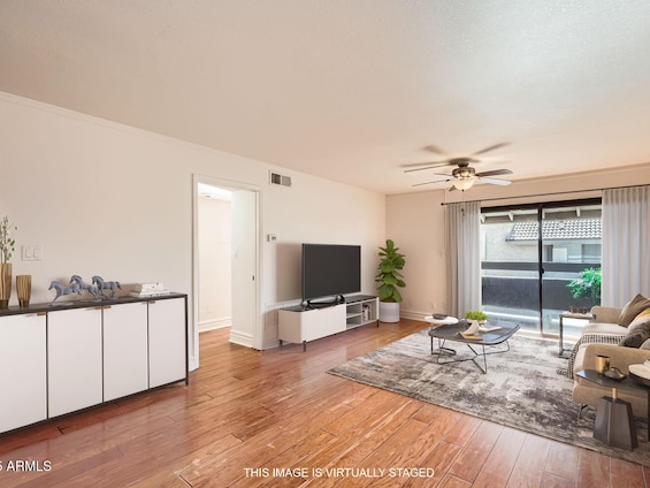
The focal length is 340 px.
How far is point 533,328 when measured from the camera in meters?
5.51

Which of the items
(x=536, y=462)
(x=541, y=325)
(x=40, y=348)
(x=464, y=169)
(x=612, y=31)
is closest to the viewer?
(x=612, y=31)

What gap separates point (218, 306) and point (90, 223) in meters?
3.29

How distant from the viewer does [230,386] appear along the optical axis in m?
3.47

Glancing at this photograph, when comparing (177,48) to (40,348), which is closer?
(177,48)

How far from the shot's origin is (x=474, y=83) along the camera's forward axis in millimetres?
2393

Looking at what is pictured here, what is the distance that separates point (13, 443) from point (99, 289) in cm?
119

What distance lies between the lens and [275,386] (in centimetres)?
344

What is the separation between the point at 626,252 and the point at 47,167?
688cm

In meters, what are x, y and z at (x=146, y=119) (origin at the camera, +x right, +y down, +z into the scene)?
(-1.66, -1.17, 3.22)

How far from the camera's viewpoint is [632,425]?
220cm

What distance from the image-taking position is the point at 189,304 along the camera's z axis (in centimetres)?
393

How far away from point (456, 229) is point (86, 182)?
554 cm

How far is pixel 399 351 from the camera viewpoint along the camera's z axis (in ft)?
14.8

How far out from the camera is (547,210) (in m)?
5.42

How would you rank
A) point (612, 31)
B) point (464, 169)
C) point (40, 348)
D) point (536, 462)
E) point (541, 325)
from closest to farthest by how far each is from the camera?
point (612, 31) → point (536, 462) → point (40, 348) → point (464, 169) → point (541, 325)

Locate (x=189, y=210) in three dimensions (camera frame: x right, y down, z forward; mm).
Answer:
(-1550, -389, 3926)

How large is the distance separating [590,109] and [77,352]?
186 inches

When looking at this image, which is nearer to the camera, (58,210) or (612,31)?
(612,31)

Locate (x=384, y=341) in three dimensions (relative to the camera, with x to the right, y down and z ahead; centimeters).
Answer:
(92, 148, 509)

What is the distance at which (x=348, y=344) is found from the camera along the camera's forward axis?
4.97 metres

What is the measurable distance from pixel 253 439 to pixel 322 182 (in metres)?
4.09

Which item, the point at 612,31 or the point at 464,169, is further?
the point at 464,169
